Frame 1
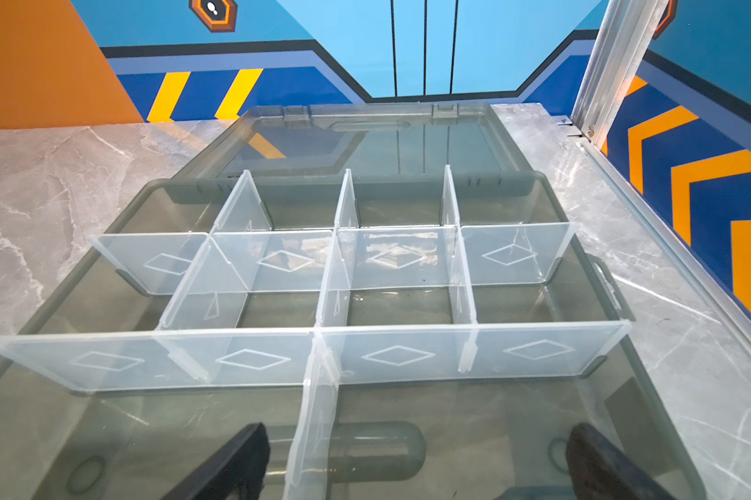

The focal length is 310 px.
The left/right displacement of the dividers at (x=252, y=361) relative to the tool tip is 80 millimeters left.
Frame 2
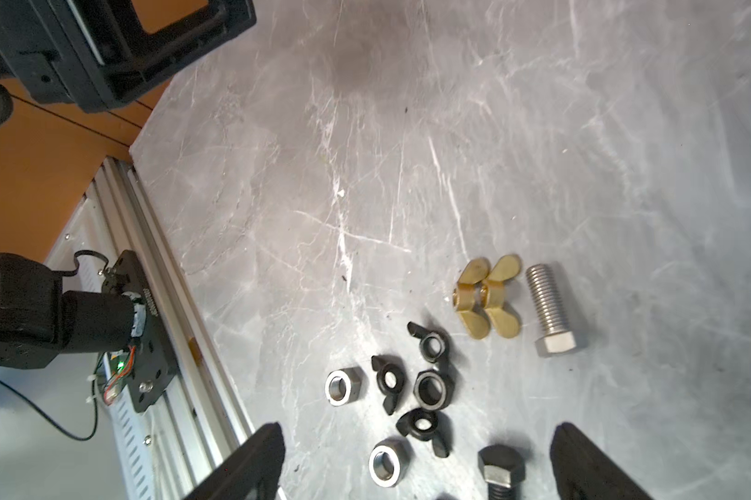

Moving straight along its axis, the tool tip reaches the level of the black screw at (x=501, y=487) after 38 millimeters.
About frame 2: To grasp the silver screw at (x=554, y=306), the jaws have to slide right.
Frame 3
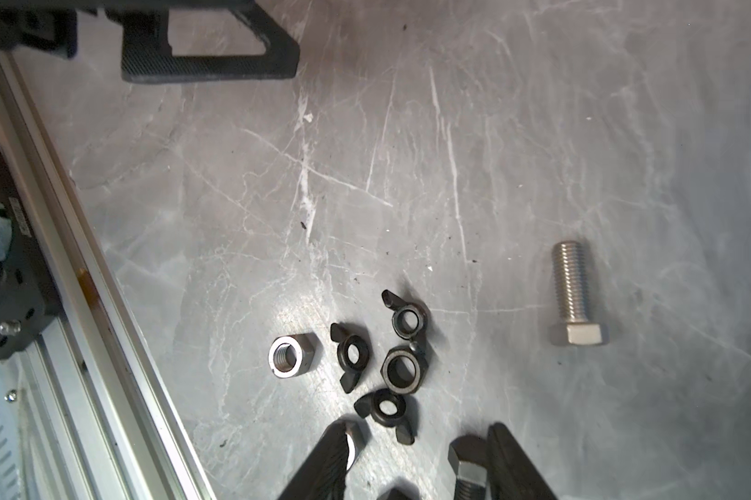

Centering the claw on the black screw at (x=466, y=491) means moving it 26 millimeters right and 77 millimeters down.
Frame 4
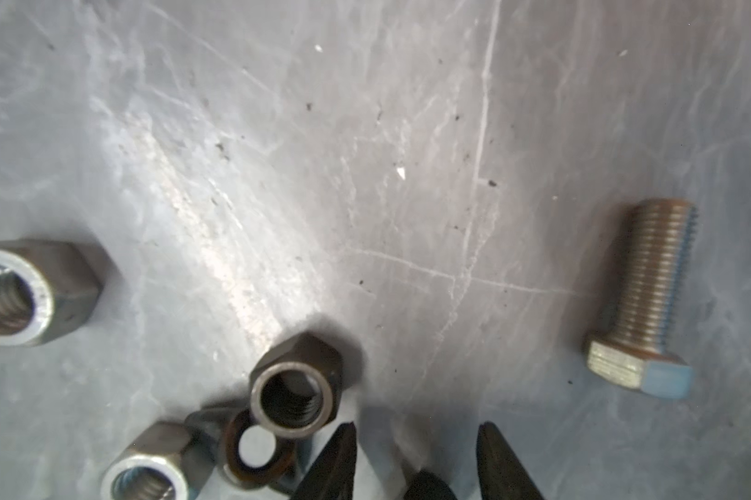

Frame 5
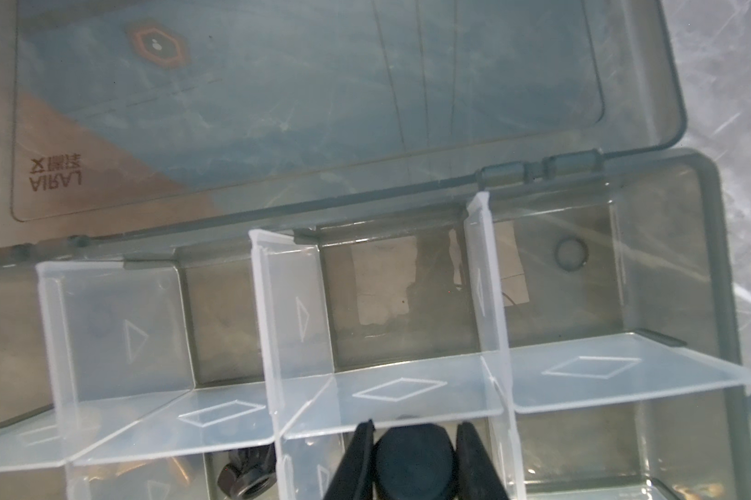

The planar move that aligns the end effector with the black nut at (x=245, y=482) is 75 millimeters left and 56 millimeters down.
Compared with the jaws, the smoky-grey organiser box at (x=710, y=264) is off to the right.
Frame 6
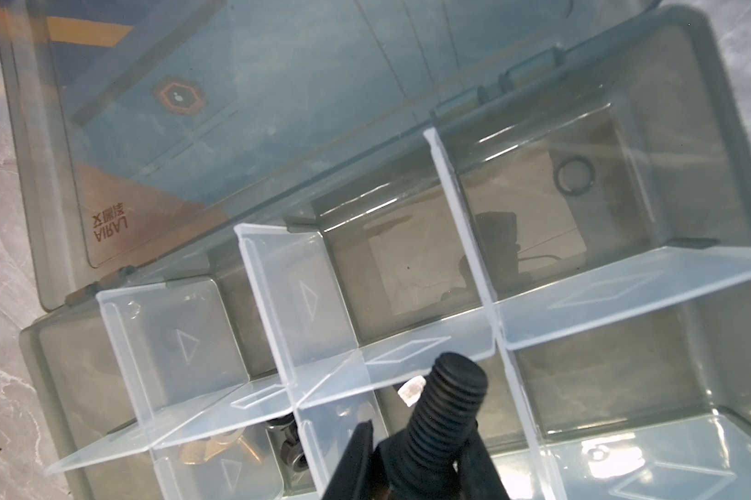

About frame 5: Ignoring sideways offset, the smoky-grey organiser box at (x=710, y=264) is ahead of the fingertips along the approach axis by 26 millimeters.
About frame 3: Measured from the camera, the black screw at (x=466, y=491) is 154 millimeters away.
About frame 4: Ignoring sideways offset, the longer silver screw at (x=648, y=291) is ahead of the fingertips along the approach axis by 11 millimeters.
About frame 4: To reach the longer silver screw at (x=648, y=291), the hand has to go right.
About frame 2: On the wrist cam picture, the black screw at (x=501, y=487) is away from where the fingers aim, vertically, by 92 millimeters down.
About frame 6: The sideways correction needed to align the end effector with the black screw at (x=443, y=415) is 7 millimeters right.
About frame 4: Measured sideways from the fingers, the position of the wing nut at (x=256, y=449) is 45 millimeters left.
